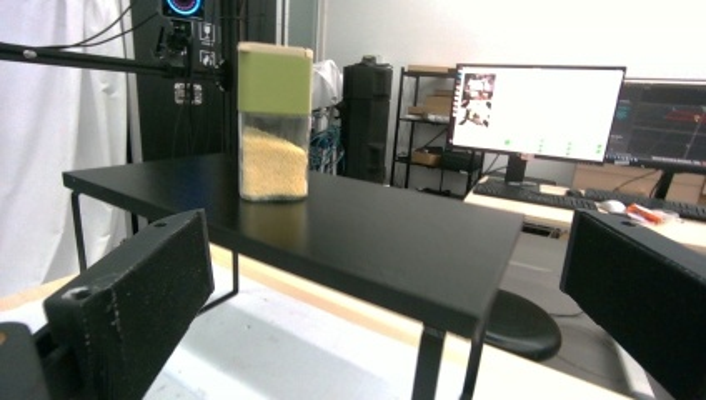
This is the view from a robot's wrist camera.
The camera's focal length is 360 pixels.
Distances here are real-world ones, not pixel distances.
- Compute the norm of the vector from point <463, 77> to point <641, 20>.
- 173.8 cm
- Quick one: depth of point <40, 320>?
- 46.6 cm
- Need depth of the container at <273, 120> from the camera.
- 29.2 cm
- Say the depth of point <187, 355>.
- 42.5 cm
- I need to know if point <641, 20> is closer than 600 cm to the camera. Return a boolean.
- true
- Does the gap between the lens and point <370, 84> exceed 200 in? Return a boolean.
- false
